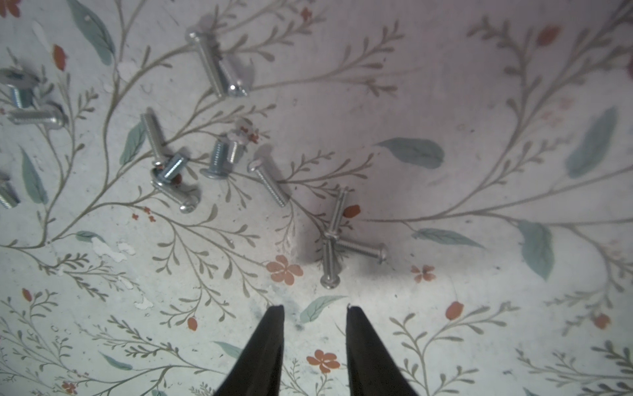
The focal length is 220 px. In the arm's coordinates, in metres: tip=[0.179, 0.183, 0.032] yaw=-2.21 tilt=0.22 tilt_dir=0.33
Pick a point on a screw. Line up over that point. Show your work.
Screw: at (256, 167)
Where the gripper would land: (323, 280)
Offset right in the image ~ -0.029 m
Offset up in the image ~ 0.058 m
Image right, in the arm's axes = (cos(yaw), sin(yaw)) = (cos(-2.21), sin(-2.21)) = (-0.597, -0.803)
Image up, in the arm's axes = (-sin(yaw), cos(yaw)) = (0.803, -0.597)
Move = offset right * image right + offset up * image up = -0.029 * (-0.597, -0.803) + 0.058 * (0.803, -0.597) = (0.064, -0.011) m
New position = tip + move = (0.179, 0.183) + (0.064, -0.011) = (0.243, 0.172) m
Length of the move = sqrt(0.064**2 + (-0.011)**2) = 0.065 m
Lined up already (within 0.02 m)? 0.065 >= 0.02, so no
